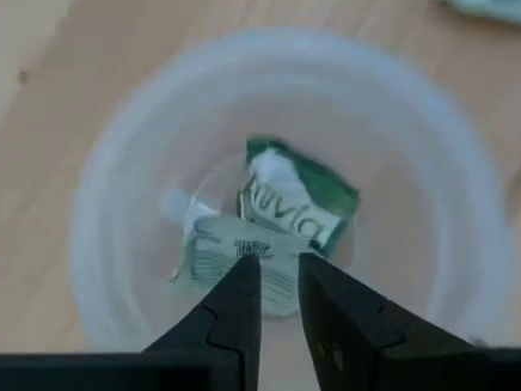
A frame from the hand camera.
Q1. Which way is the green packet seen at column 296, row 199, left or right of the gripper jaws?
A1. Right, no doubt.

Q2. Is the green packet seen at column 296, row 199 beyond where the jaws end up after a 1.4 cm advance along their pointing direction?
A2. yes

